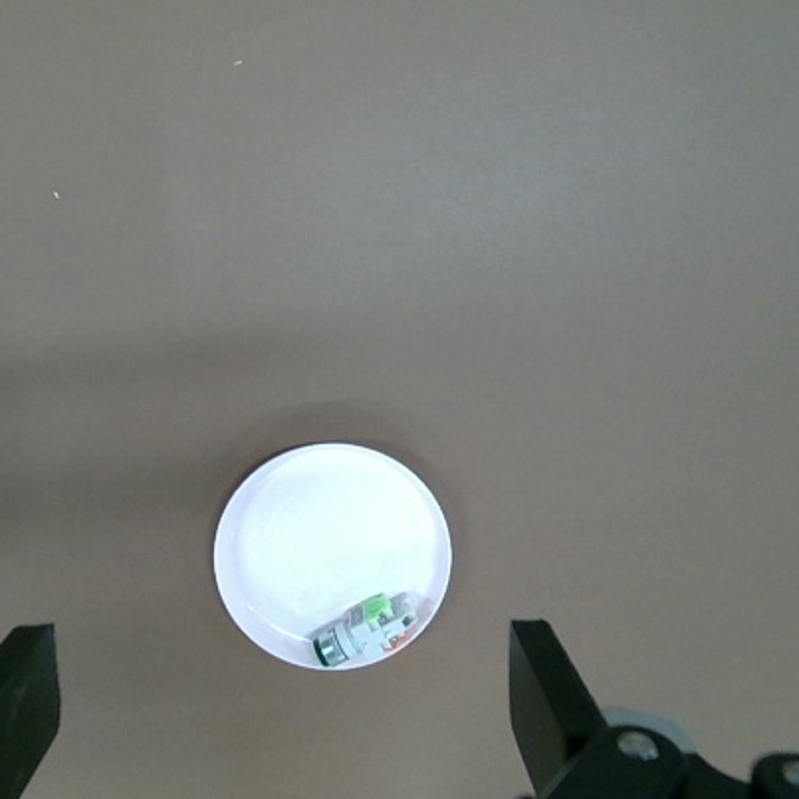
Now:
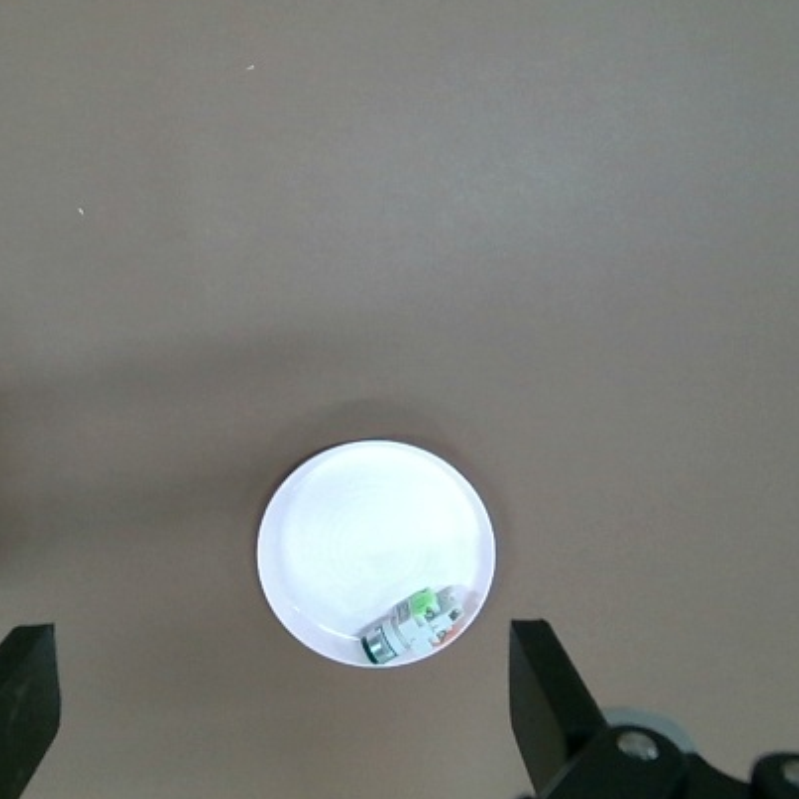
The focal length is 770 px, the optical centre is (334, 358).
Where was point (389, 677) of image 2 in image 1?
[339, 679]
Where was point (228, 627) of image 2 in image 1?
[181, 623]
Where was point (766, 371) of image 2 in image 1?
[724, 397]
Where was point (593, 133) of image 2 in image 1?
[572, 153]
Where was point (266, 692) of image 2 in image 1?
[215, 690]
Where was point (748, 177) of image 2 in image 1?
[718, 206]
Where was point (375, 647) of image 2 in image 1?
[327, 649]
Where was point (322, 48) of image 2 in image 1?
[310, 48]
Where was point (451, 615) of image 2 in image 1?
[404, 621]
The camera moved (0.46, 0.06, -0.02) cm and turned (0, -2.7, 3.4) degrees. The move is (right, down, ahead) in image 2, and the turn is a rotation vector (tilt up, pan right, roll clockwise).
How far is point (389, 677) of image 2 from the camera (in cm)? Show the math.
In image 1: (339, 679)
Lens distortion: small
With the camera's turn undone = (339, 679) rotated by (0, 2.7, -3.4) degrees = (394, 678)
Parallax in x = 394 − 389 = 5 px, too small to triangulate
Depth ≈ 62.5 cm
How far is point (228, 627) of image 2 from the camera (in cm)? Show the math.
In image 1: (181, 623)
Lens distortion: small
With the camera's turn undone = (181, 623) rotated by (0, 2.7, -3.4) degrees = (234, 628)
Parallax in x = 234 − 228 = 6 px, too small to triangulate
Depth ≈ 62.4 cm
